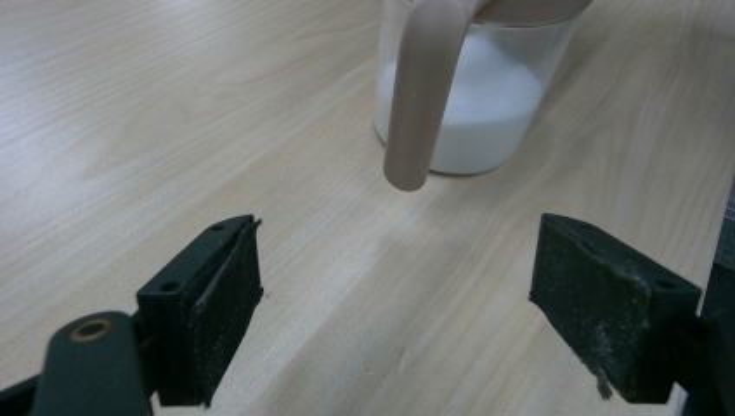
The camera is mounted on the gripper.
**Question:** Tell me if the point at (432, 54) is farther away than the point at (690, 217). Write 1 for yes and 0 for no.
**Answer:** 0

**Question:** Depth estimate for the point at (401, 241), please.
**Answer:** 161 mm.

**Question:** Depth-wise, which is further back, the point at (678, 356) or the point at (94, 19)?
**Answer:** The point at (94, 19).

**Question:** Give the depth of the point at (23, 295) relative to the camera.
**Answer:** 139 mm.

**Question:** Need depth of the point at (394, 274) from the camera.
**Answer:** 151 mm.

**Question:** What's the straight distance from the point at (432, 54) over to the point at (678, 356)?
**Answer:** 90 mm.

